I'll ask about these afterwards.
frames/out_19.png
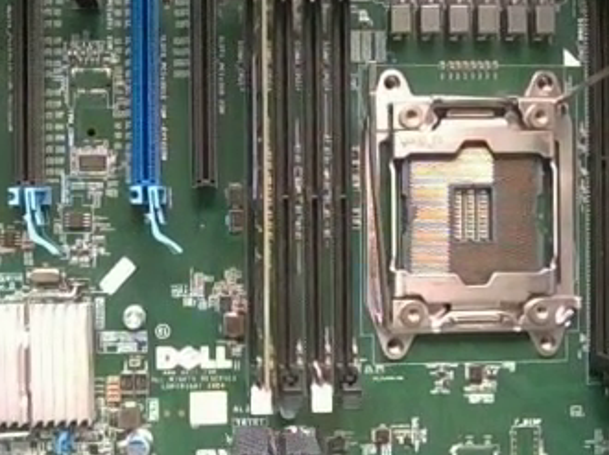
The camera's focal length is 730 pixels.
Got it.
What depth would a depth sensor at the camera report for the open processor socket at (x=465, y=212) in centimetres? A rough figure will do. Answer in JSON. {"estimate_cm": 27}
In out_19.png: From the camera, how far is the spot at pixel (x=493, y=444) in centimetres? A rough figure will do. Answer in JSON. {"estimate_cm": 27}
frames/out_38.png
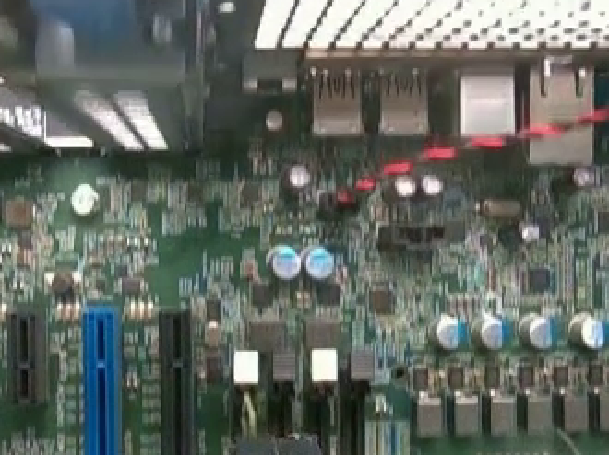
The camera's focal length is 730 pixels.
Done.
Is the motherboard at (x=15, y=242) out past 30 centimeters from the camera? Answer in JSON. {"estimate": false}
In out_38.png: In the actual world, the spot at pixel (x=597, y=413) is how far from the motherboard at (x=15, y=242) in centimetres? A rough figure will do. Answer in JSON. {"estimate_cm": 17}
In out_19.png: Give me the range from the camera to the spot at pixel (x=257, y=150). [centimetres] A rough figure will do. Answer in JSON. {"estimate_cm": 24}
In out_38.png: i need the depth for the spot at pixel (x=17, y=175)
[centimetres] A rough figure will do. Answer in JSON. {"estimate_cm": 20}
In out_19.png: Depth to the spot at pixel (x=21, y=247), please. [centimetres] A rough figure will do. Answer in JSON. {"estimate_cm": 25}
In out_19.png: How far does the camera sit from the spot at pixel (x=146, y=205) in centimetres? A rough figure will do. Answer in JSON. {"estimate_cm": 25}
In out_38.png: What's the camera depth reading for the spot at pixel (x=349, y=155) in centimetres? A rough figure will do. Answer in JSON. {"estimate_cm": 21}
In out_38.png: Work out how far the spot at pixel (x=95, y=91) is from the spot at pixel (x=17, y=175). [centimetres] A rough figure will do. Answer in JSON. {"estimate_cm": 11}
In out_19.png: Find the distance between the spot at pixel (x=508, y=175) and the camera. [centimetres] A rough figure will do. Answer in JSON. {"estimate_cm": 27}
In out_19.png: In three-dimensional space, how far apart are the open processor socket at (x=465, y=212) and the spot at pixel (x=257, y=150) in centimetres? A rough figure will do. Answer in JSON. {"estimate_cm": 8}
